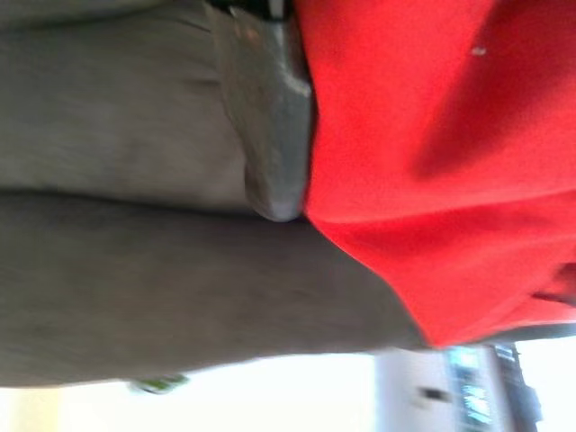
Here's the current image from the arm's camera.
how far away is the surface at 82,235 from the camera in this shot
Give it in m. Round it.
About 0.39 meters.

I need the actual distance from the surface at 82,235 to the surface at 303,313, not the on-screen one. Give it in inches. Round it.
About 12 inches.

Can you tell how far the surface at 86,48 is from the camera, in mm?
About 392 millimeters.

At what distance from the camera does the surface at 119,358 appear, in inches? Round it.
About 16 inches.

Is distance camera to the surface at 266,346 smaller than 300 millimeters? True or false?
False.

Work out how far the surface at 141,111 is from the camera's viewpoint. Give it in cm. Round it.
About 41 centimeters.

